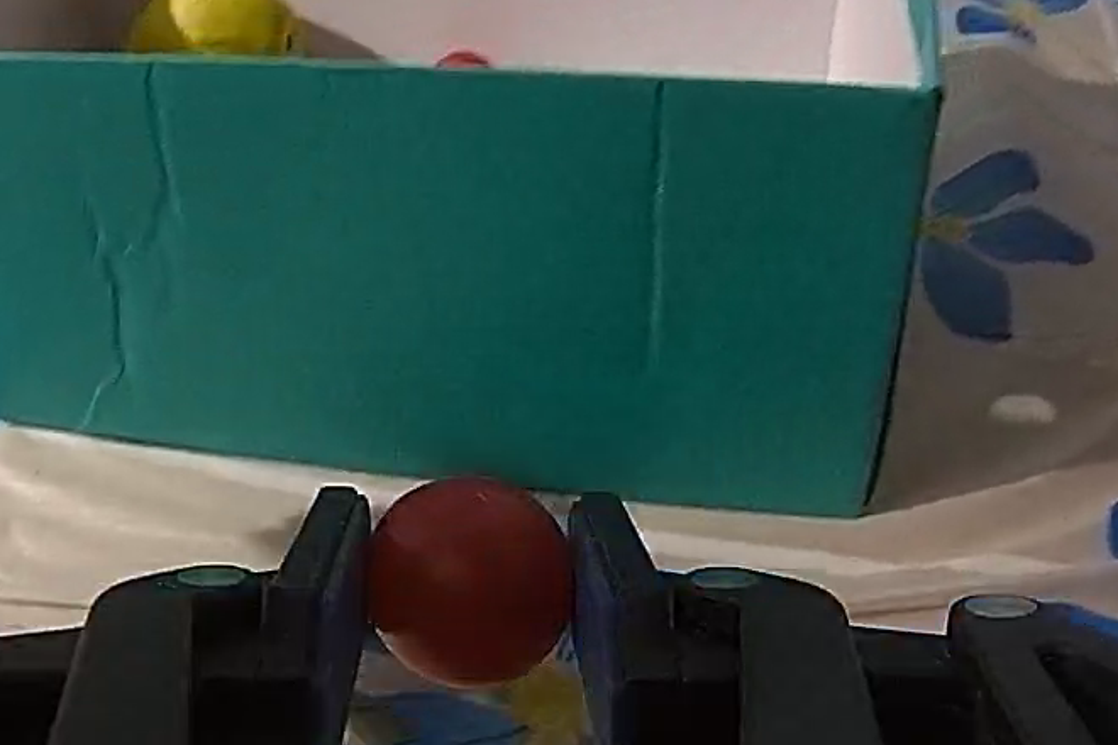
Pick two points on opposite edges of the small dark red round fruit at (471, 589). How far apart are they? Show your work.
True span ≈ 2.1 cm
Opposite edges: (471, 478), (471, 688)
Apparent span = 688 - 478 = 210 px
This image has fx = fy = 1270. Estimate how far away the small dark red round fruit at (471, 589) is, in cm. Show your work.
Depth = focal length · true span / apparent span = 1270 · 2.1 / 210 = 12.7 cm
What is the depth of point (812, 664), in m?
0.081
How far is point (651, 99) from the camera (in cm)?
23.5
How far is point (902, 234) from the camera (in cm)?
23.9
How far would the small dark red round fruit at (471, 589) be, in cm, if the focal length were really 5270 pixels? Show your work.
Depth = focal length · true span / apparent span = 5270 · 2.1 / 210 = 52.7 cm
